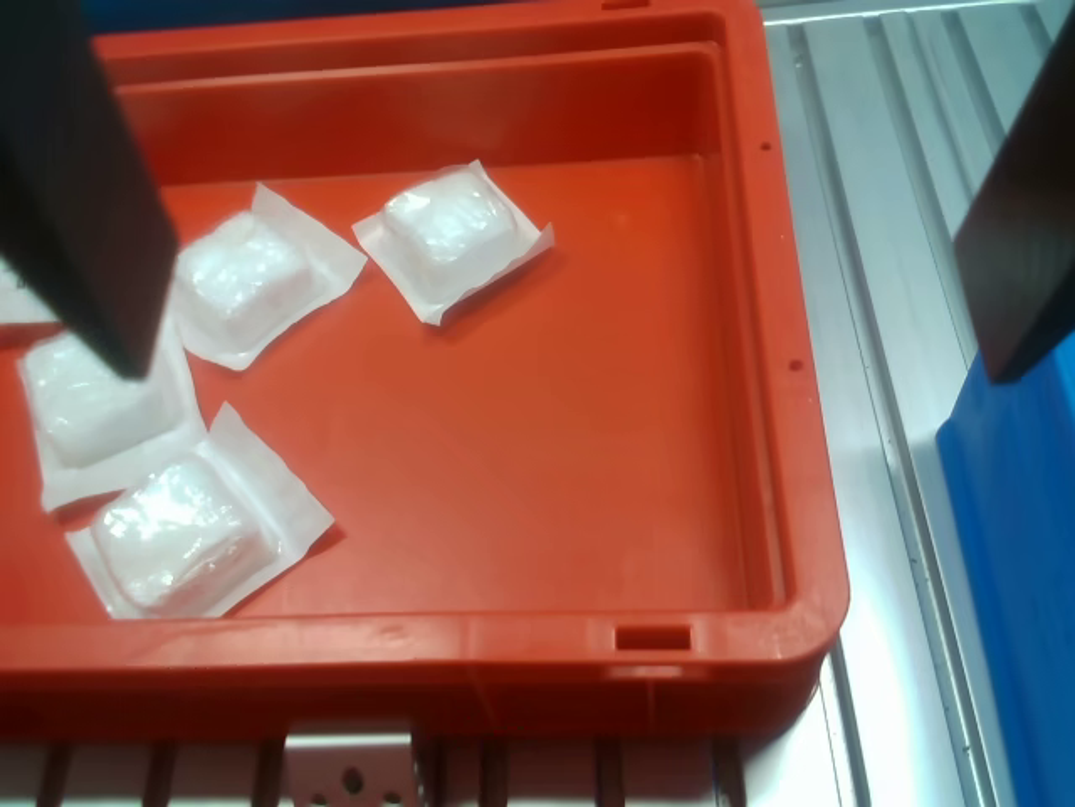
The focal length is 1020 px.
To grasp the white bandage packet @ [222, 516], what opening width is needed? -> 59 millimetres
